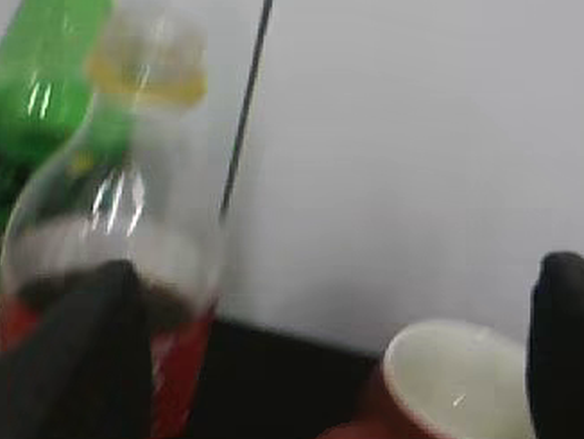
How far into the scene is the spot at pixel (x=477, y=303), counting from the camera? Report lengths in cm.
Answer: around 51.0 centimeters
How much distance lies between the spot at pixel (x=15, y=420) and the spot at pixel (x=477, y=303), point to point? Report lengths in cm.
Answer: around 44.9 centimeters
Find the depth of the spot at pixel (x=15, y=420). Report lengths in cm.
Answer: around 8.3 centimeters
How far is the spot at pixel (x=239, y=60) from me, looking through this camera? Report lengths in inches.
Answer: around 18.3 inches
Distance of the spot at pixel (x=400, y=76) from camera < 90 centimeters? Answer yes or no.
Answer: yes
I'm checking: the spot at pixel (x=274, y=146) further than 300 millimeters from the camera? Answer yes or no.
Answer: yes
